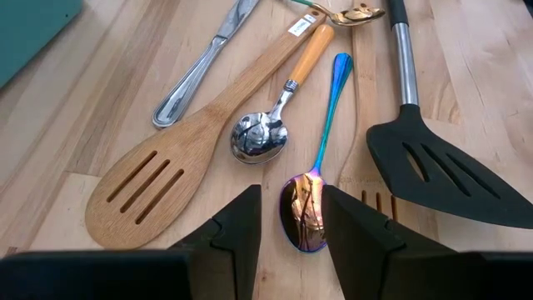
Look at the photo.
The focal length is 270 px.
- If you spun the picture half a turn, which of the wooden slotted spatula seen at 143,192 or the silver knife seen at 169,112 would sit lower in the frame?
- The silver knife.
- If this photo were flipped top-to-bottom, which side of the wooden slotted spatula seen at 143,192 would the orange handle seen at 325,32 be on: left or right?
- Right.
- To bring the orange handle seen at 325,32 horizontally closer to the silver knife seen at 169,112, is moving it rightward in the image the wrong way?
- Yes.
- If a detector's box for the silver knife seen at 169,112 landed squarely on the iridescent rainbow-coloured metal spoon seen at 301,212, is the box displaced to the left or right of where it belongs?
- Right.
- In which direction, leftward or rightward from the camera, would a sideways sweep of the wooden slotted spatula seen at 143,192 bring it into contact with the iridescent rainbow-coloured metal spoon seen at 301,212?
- Rightward.
